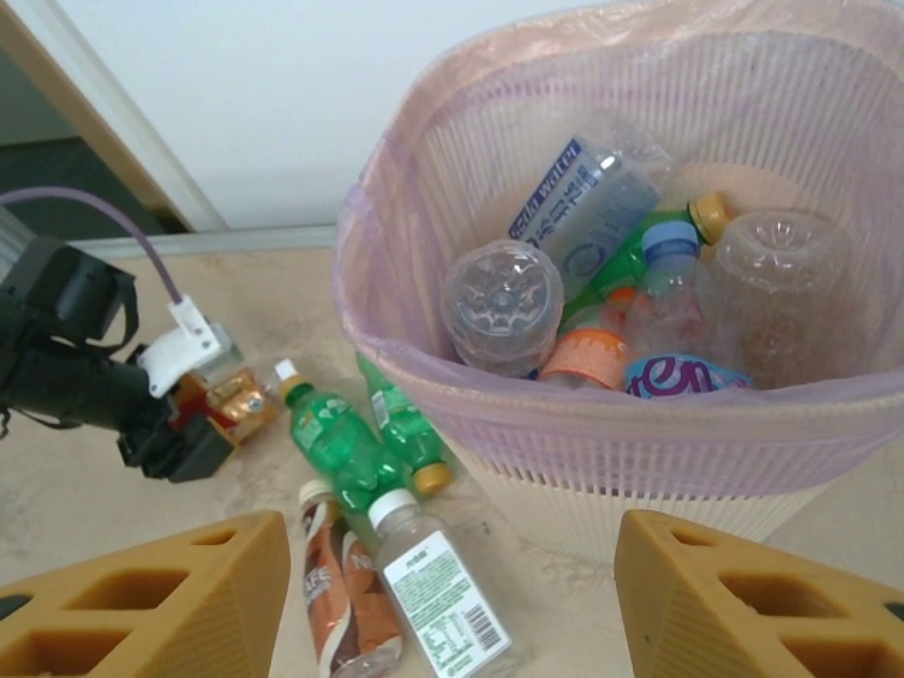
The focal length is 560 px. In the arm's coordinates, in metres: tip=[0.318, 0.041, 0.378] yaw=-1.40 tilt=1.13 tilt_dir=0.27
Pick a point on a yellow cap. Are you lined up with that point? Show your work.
Yellow cap: pixel (434, 476)
Going straight down, the gripper lands: below the picture
Error right in the picture ≈ -0.092 m
Error up in the picture ≈ 0.158 m
Picture right, in the arm's axes = (cos(yaw), sin(yaw)) = (cos(-1.40), sin(-1.40)) = (0.170, -0.985)
Picture up, in the arm's axes = (-sin(yaw), cos(yaw)) = (0.985, 0.170)
Move = error right × picture right + error up × picture up = -0.092 × (0.170, -0.985) + 0.158 × (0.985, 0.170) = (0.140, 0.117) m
Goal = tip + move = (0.318, 0.041) + (0.140, 0.117) = (0.458, 0.158) m
Distance to move = √(0.140² + 0.117²) = 0.182 m
Lined up (within 0.02 m)? 0.182 ≥ 0.02, so no
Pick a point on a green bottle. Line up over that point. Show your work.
Green bottle: pixel (410, 437)
Going straight down, the gripper lands: below the picture
Error right in the picture ≈ -0.110 m
Error up in the picture ≈ 0.190 m
Picture right, in the arm's axes = (cos(yaw), sin(yaw)) = (cos(-1.40), sin(-1.40)) = (0.170, -0.985)
Picture up, in the arm's axes = (-sin(yaw), cos(yaw)) = (0.985, 0.170)
Move = error right × picture right + error up × picture up = -0.110 × (0.170, -0.985) + 0.190 × (0.985, 0.170) = (0.168, 0.141) m
Goal = tip + move = (0.318, 0.041) + (0.168, 0.141) = (0.486, 0.182) m
Distance to move = √(0.168² + 0.141²) = 0.219 m
Already lined up (within 0.02 m)? 0.219 ≥ 0.02, so no
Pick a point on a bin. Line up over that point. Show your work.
Bin: pixel (773, 98)
Going straight down, the gripper lands: below the picture
Error right in the picture ≈ 0.154 m
Error up in the picture ≈ 0.256 m
Picture right, in the arm's axes = (cos(yaw), sin(yaw)) = (cos(-1.40), sin(-1.40)) = (0.170, -0.985)
Picture up, in the arm's axes = (-sin(yaw), cos(yaw)) = (0.985, 0.170)
Move = error right × picture right + error up × picture up = 0.154 × (0.170, -0.985) + 0.256 × (0.985, 0.170) = (0.278, -0.108) m
Goal = tip + move = (0.318, 0.041) + (0.278, -0.108) = (0.596, -0.067) m
Distance to move = √(0.278² + (-0.108)²) = 0.298 m
Already lined up (within 0.02 m)? 0.298 ≥ 0.02, so no
